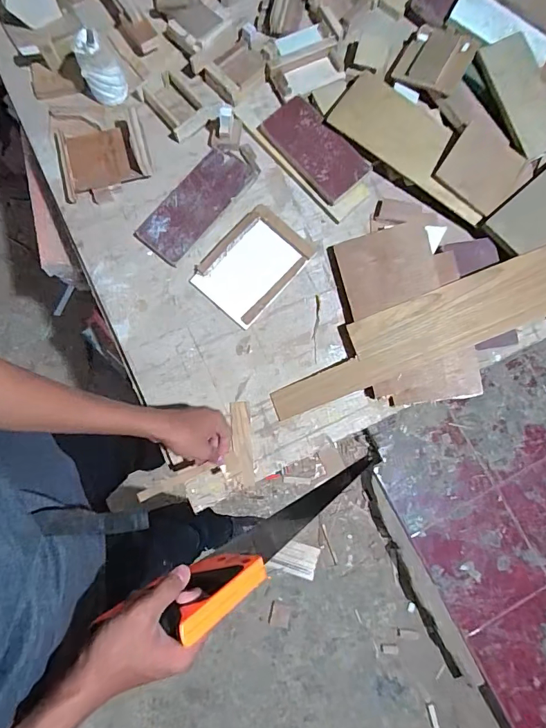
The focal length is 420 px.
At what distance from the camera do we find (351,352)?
696mm

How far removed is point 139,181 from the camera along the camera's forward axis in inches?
29.65

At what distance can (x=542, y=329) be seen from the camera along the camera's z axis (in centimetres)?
72.3

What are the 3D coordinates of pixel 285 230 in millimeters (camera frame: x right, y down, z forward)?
(22, -235, 737)

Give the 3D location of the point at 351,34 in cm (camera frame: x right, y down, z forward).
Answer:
(14.7, -61.1, 77.6)

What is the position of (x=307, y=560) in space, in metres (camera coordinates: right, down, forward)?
(0.109, 0.615, 1.321)

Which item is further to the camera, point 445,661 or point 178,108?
point 445,661

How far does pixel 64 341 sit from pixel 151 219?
3.209 ft

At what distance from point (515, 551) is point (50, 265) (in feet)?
4.691

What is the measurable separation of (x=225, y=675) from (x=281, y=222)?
1.302 metres

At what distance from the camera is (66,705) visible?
13.26 inches

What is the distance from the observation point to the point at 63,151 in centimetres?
76.8

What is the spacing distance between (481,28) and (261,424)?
31.50 inches

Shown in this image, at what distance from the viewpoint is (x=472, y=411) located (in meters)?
1.295

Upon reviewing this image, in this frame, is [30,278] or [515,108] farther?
[30,278]

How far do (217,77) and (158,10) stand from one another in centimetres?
18.8

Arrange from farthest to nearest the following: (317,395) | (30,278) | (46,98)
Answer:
(30,278) → (46,98) → (317,395)

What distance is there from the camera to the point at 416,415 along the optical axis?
129.1cm

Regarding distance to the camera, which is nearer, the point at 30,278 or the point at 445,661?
the point at 445,661

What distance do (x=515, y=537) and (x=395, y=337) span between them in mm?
936

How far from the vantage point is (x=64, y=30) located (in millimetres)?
844

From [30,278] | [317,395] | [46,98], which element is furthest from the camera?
[30,278]

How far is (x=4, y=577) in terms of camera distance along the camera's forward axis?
0.319 meters
